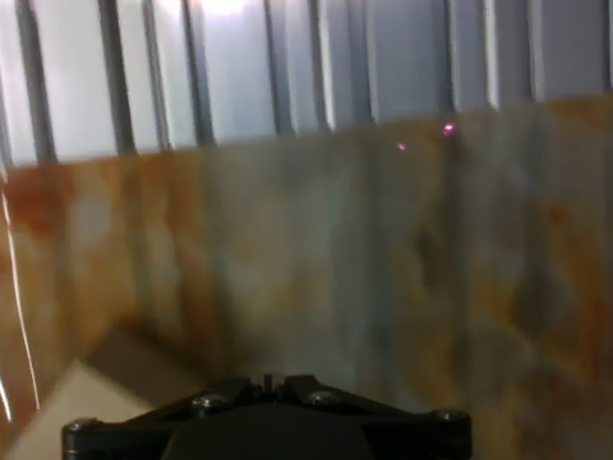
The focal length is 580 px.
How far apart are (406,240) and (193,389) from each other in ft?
0.43

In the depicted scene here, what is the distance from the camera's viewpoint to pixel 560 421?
12.21 inches

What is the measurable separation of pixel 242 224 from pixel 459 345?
0.13 metres

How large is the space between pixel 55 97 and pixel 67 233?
0.222 ft

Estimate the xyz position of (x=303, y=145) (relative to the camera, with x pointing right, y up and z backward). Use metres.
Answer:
(-0.002, 0.042, -0.286)

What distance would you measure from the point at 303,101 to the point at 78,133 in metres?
0.11

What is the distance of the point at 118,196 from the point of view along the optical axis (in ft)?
0.94

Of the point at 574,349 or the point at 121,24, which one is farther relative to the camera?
the point at 574,349

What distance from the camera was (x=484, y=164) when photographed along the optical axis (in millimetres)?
291

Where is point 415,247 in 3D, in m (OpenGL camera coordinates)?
(0.055, -0.009, -0.295)

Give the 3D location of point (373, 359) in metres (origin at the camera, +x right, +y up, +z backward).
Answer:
(0.035, -0.067, -0.301)

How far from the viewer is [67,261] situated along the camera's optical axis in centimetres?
28.9

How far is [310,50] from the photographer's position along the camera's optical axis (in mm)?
282

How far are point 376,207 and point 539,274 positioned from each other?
0.09m

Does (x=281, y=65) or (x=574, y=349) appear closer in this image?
(x=281, y=65)

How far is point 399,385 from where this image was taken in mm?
304

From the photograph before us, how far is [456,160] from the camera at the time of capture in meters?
0.29

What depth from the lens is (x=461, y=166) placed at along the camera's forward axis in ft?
0.95

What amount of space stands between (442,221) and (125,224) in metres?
0.16

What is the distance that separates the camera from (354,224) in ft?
0.96
